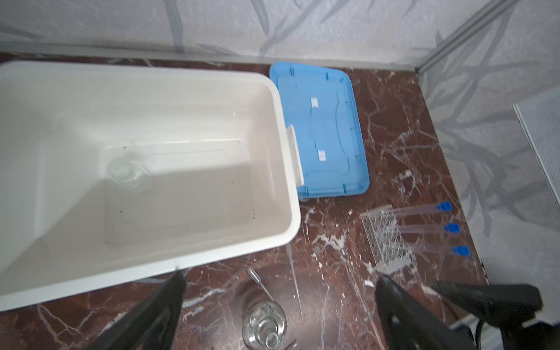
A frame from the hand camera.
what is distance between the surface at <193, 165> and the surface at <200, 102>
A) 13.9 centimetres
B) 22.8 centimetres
A
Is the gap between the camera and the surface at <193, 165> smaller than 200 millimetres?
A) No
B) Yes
A
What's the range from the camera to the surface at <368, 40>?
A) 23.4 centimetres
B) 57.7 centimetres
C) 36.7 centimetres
B
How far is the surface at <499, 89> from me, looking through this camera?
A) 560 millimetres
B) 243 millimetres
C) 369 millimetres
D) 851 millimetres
A
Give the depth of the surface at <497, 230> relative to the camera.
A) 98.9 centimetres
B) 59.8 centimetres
B
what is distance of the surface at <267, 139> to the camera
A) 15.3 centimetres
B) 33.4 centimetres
B
